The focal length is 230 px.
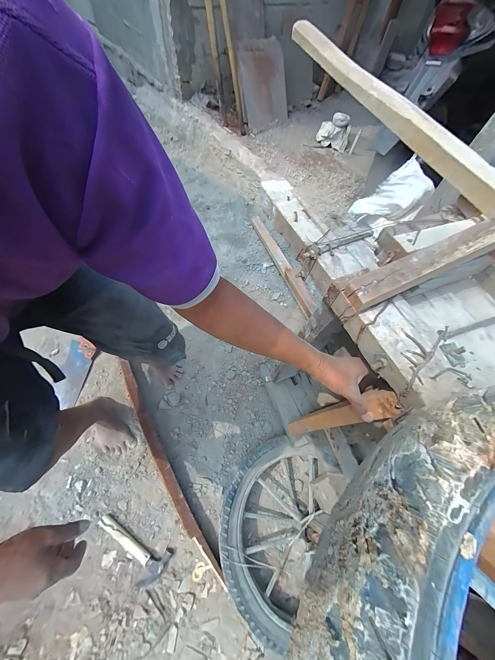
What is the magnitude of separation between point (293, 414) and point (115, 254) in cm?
78.2

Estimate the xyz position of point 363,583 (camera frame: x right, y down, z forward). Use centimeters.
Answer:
(6.9, 15.0, 13.8)

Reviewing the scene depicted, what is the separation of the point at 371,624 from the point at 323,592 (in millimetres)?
28

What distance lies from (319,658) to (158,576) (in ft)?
2.935

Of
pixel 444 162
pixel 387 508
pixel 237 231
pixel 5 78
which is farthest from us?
pixel 237 231

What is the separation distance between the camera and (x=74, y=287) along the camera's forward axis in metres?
0.470

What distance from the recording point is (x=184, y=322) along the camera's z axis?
1108 millimetres

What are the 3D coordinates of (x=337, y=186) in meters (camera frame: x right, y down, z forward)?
(0.638, -1.020, 1.660)

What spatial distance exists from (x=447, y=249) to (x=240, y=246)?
1207 millimetres

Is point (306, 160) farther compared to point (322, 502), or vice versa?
point (306, 160)

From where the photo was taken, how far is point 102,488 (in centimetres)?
81.7

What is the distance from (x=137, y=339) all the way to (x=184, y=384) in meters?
0.531

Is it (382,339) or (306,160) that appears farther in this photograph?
(306,160)

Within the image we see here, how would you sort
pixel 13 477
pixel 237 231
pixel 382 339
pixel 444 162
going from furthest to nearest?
1. pixel 237 231
2. pixel 444 162
3. pixel 13 477
4. pixel 382 339

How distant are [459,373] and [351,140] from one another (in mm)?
2454

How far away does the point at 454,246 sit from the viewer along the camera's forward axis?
1.155 feet

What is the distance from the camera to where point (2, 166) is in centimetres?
13.3

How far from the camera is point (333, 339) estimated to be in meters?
0.669

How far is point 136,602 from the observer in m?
0.707

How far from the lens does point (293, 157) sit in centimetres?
192.0

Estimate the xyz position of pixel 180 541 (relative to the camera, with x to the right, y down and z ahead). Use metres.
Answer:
(-0.224, 0.705, 0.781)

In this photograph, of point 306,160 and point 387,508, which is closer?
point 387,508

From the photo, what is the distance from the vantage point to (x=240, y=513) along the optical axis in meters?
0.747
